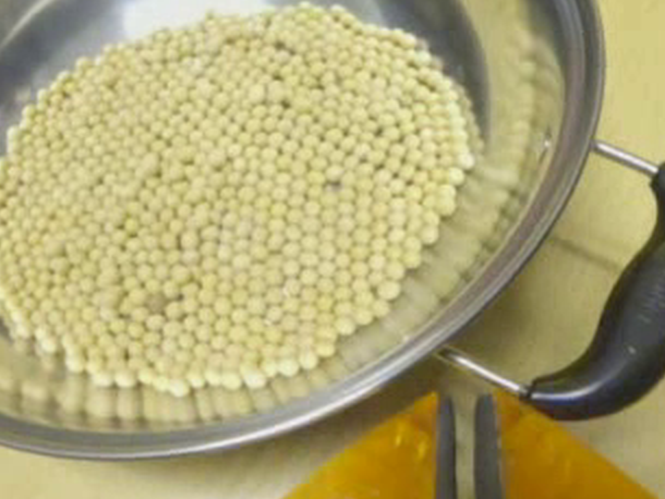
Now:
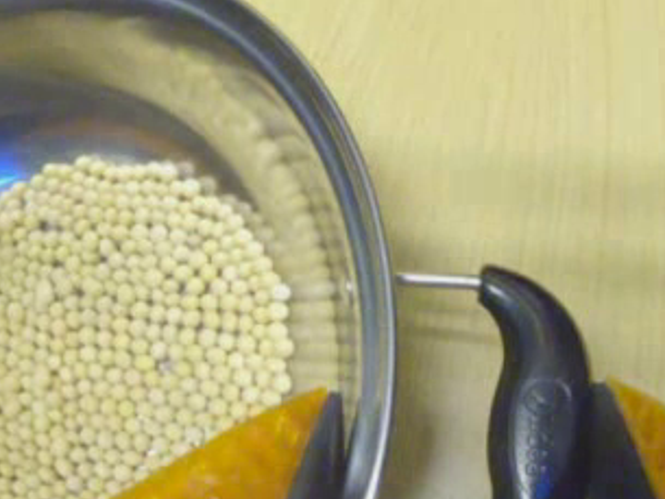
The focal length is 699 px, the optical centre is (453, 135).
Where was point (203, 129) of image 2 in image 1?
[455, 12]
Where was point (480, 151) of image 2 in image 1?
out of view
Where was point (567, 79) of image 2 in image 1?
out of view
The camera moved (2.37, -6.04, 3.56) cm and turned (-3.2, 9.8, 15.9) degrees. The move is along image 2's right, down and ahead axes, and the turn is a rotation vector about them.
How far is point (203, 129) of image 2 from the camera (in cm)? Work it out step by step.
Same point in image 1: (455, 12)
Lens distortion: too large to triangulate
Depth by eye ≈ 21.8 cm
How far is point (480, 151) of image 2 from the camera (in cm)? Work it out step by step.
Same point in image 1: out of view, so can't triangulate
Depth by eye ≈ 26.6 cm
